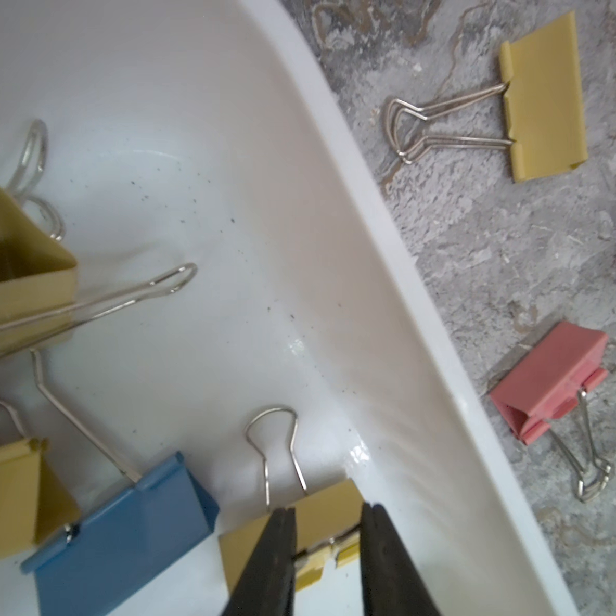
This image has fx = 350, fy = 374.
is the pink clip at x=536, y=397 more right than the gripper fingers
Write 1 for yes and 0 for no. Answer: 1
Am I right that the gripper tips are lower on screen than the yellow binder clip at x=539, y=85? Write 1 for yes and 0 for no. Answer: 1.
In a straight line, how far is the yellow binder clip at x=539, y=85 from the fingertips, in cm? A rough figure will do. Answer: I estimate 16 centimetres.
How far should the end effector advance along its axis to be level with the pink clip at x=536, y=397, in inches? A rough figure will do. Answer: 2 inches in the pointing direction.
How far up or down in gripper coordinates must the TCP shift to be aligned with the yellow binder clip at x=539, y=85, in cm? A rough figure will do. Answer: It's 10 centimetres up in the gripper's frame.
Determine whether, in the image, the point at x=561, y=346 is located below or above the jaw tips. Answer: In the image, the point at x=561, y=346 is above the jaw tips.
